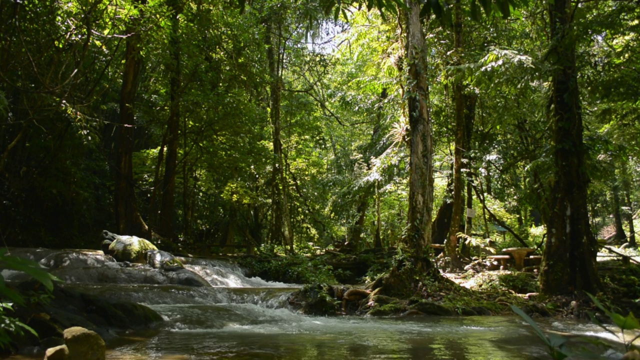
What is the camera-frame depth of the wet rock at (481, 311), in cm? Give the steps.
Edge pixels: (471, 307), (492, 314)
Real size across the line of sight ≈ 38.7 cm
Size in the image = sqrt((492 - 471)^2 + (314 - 307)^2) = 22 px
Focal length ≈ 480 px
Distance from the camera = focal length * real size / size in the image = 480 * 38.7 / 22 = 844.4 cm
